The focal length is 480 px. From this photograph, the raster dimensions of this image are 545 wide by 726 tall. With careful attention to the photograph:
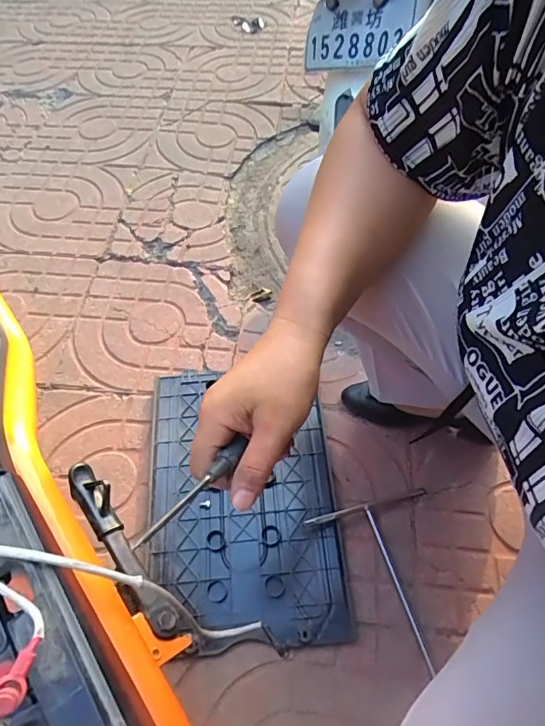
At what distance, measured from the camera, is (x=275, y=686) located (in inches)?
22.35

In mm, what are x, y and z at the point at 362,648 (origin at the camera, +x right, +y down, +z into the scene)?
(109, 345, 586)

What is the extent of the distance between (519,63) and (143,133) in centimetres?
111.0

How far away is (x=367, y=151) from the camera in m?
0.370

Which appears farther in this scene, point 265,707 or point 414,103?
point 265,707

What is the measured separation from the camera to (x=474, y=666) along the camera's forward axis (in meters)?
0.326

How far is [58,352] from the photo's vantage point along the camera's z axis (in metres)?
0.836

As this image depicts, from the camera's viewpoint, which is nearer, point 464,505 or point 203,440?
point 203,440

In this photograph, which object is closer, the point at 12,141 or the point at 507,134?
the point at 507,134

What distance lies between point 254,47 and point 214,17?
0.697 feet

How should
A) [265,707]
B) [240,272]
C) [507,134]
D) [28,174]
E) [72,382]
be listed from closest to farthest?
[507,134], [265,707], [72,382], [240,272], [28,174]

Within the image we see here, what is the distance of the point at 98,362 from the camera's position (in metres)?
0.828

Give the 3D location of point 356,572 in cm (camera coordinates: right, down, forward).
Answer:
(10.9, 27.3, 63.0)

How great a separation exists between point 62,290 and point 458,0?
2.701 ft

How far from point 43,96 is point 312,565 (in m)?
1.312

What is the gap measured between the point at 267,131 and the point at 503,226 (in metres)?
1.022

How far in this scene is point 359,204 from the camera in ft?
1.175

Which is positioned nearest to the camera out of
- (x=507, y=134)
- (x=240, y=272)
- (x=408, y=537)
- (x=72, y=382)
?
(x=507, y=134)

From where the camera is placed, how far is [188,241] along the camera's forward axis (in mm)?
980

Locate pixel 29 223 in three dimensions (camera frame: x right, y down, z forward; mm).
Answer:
(-506, -290, 1008)

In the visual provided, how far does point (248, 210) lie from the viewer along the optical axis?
106.5 centimetres

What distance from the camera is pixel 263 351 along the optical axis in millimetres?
327

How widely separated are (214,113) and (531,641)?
1.238m
